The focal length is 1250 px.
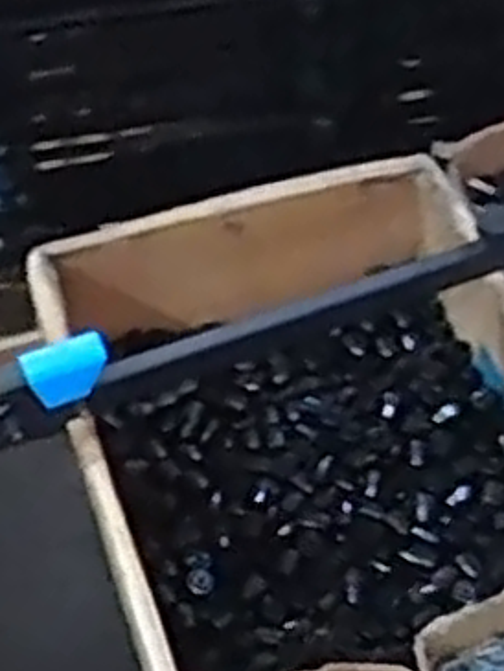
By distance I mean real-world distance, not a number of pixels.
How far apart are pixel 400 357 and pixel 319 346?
0.07 metres

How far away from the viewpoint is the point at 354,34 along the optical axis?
1839 millimetres

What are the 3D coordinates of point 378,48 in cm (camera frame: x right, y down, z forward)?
(18.7, -41.9, 188.5)

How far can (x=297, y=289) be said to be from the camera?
1.07 m

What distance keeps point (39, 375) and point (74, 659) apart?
1.014ft

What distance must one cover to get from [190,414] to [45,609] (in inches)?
7.88

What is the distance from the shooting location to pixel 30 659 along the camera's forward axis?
1044 mm

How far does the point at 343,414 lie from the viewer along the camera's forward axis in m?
1.05

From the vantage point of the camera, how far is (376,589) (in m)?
0.96

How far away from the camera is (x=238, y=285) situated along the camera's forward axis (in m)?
1.05

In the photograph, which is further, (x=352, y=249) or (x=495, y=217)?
(x=352, y=249)

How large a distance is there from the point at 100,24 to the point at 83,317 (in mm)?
893

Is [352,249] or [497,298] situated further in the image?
[352,249]

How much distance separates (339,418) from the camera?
1053mm

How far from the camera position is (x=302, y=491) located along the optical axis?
40.38 inches

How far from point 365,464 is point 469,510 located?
0.325 ft

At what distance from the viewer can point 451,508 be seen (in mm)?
978

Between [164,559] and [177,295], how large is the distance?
0.732 feet

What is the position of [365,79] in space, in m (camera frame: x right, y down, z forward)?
(0.173, -0.384, 1.934)

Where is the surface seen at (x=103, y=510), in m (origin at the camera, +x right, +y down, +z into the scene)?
(-0.100, 0.118, 0.844)
